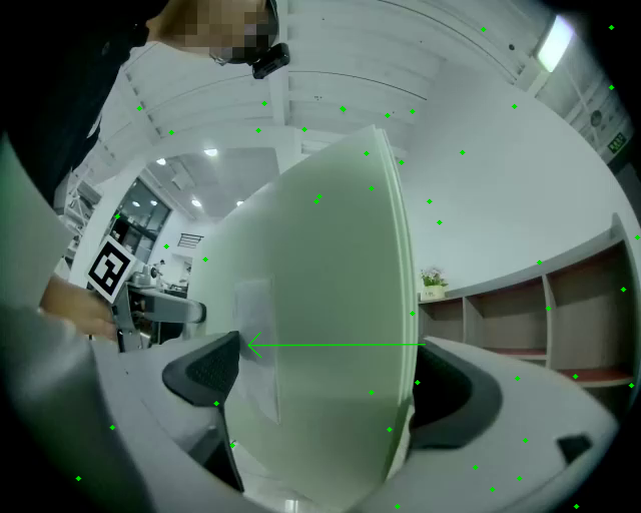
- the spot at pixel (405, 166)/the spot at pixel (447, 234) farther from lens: the spot at pixel (405, 166)
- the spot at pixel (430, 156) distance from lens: 0.951 metres
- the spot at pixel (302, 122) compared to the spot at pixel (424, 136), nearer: the spot at pixel (424, 136)
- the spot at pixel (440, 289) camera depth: 0.693 metres
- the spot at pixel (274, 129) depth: 1.284 metres
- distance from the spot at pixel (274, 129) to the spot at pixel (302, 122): 0.353 metres
